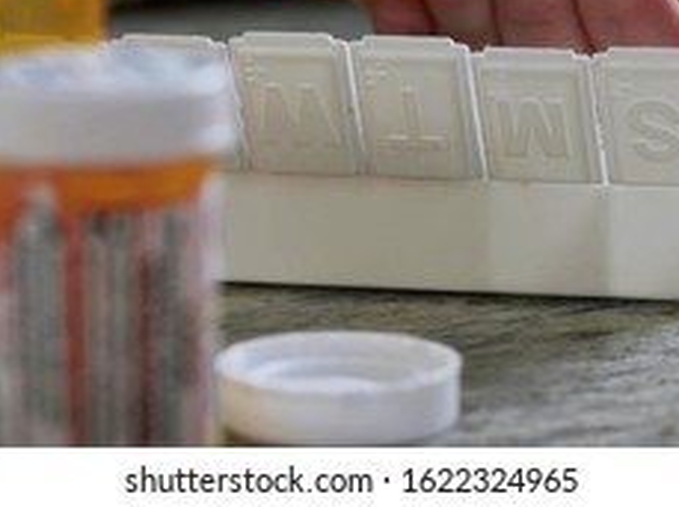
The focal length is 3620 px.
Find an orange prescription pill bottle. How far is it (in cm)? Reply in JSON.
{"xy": [111, 235], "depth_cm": 51.7}
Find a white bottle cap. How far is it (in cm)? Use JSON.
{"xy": [96, 108], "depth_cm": 50.7}
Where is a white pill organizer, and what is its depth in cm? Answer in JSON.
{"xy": [481, 170], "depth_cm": 64.8}
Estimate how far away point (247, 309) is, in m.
0.644
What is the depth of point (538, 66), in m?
0.643
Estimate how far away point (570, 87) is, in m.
0.642
